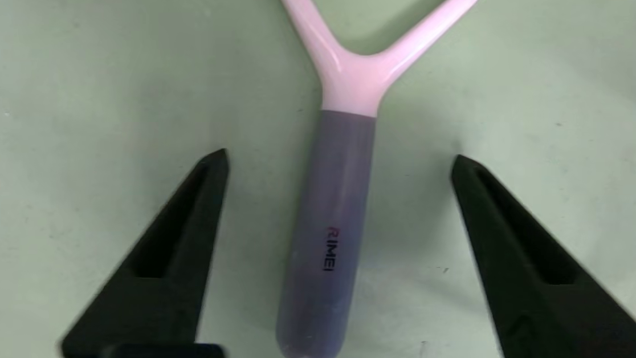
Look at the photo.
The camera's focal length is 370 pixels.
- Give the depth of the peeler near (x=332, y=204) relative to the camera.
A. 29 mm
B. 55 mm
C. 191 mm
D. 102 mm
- D
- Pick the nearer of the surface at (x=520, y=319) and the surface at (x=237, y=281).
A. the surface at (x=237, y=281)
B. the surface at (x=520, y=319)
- B
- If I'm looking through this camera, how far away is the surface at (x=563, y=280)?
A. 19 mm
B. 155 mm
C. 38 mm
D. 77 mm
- D
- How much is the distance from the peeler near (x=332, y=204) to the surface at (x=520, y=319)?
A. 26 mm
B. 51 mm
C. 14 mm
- B
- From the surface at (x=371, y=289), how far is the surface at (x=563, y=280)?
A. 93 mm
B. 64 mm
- B
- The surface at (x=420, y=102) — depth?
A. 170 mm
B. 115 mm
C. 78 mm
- B
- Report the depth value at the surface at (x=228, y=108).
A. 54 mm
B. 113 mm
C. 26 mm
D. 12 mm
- B
